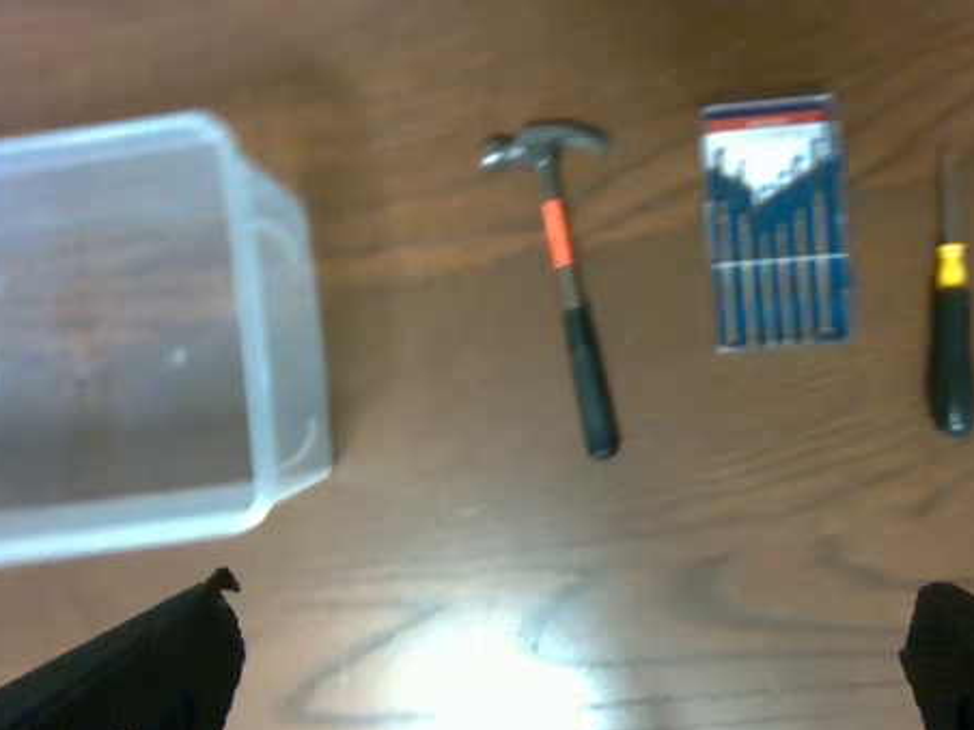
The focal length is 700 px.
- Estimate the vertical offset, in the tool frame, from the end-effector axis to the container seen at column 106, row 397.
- Down by 104 millimetres.
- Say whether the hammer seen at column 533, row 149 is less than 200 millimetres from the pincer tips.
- Nope.
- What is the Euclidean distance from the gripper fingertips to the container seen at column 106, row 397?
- Approximately 411 millimetres.
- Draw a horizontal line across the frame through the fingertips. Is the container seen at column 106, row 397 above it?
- Yep.
